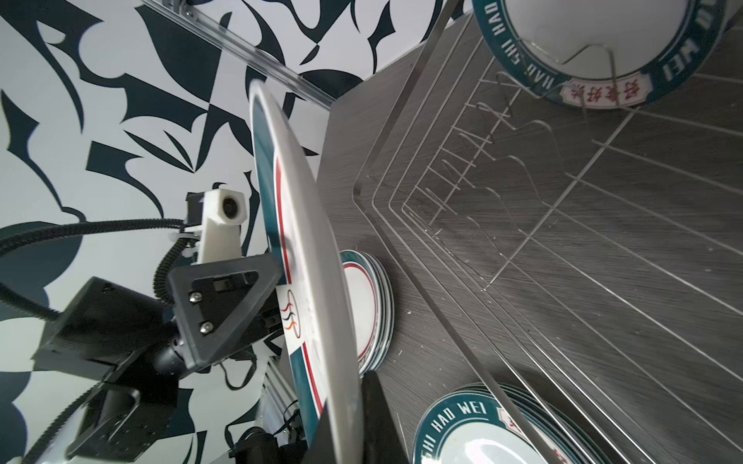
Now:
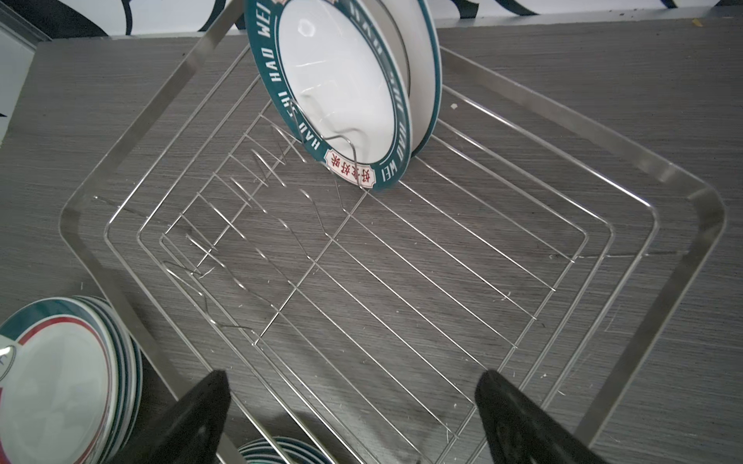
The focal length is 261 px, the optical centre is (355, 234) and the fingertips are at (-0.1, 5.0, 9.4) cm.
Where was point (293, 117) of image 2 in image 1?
[519, 63]
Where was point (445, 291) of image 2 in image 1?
out of view
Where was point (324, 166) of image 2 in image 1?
[561, 104]
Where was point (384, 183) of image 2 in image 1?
[670, 83]
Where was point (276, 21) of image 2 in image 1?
out of view
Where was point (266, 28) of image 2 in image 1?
out of view
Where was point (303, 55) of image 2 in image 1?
out of view
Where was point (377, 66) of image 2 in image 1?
out of view
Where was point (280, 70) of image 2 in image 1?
[504, 19]
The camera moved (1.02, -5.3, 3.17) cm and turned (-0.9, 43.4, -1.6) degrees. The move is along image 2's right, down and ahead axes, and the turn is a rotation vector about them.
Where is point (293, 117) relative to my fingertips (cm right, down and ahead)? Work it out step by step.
Match in image 1: (519, 63)
Lens distortion: small, but non-square pixels can throw off triangulation
Estimated depth ≈ 29.0 cm
Right of the camera ≈ -6.9 cm
Down from the camera ≈ -12.2 cm
Offset = (right, down, depth) − fingertips = (-6.9, -12.2, 29.0) − (-0.1, 5.0, 9.4) = (-6.8, -17.2, 19.6) cm
Between the fingers? no
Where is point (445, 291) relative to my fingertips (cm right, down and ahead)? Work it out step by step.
Match in image 1: out of view, so can't triangulate
Estimated depth ≈ 27.3 cm
Right of the camera ≈ 9.5 cm
Down from the camera ≈ 5.7 cm
Offset = (right, down, depth) − fingertips = (9.5, 5.7, 27.3) − (-0.1, 5.0, 9.4) = (9.6, 0.7, 17.9) cm
Between the fingers? no
